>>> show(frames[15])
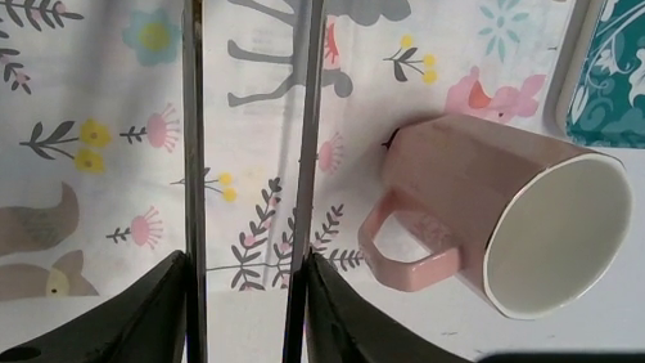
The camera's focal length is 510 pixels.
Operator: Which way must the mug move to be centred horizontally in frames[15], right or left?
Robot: Left.
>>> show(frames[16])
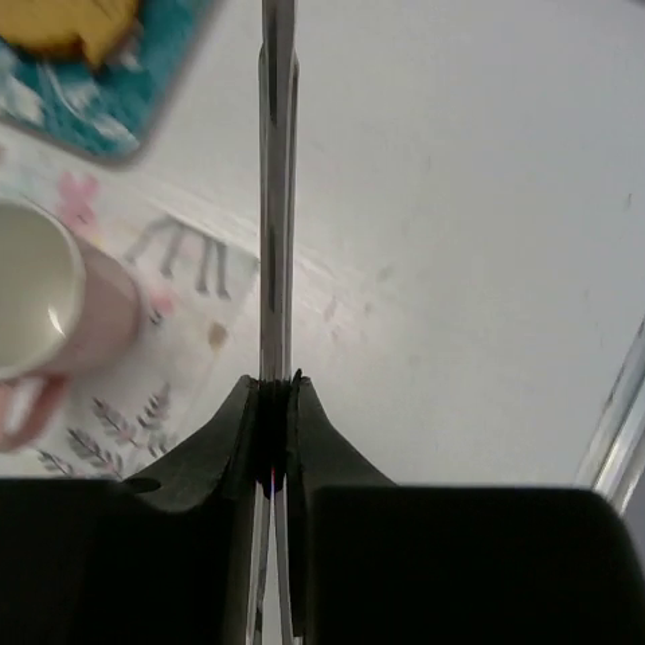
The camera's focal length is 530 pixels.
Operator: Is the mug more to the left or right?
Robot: Left.
